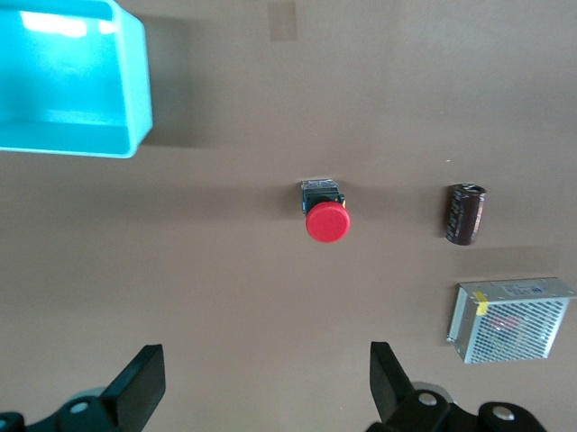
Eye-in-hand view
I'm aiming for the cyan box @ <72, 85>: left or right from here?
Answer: Left
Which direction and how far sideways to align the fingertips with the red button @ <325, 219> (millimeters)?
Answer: 40 mm to the right
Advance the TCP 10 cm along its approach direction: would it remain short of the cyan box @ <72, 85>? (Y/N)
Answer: Y
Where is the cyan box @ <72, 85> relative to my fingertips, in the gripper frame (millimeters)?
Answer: 186 mm to the left; 169 mm up; 161 mm forward
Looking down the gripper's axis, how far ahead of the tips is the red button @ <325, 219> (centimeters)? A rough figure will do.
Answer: 14 cm
